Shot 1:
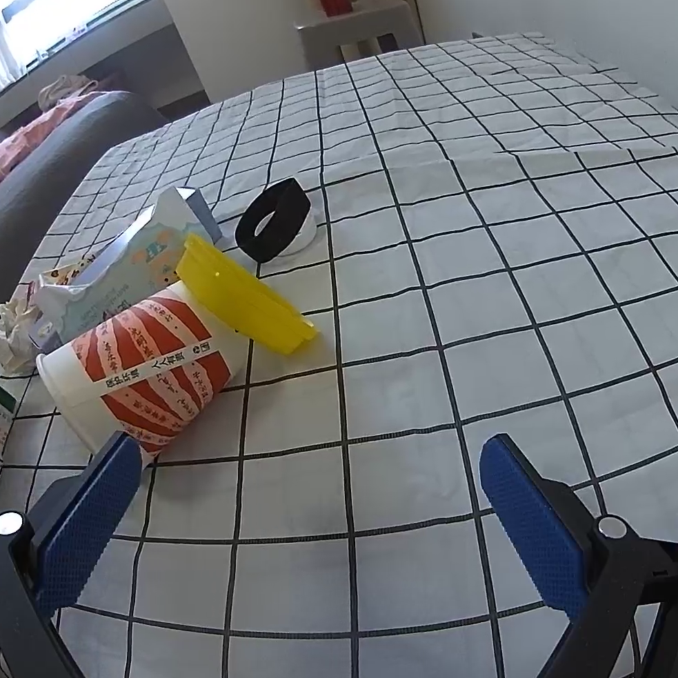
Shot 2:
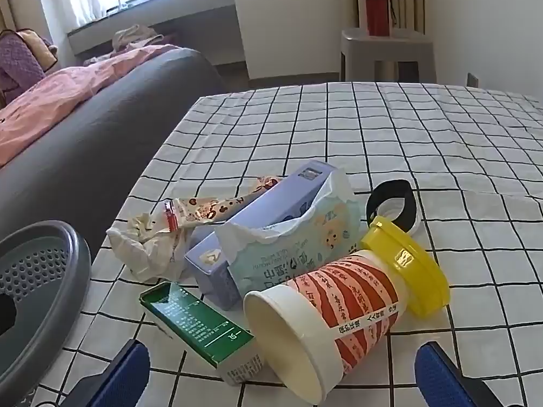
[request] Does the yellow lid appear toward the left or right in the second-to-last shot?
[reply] Left.
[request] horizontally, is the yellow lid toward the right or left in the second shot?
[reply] Right.
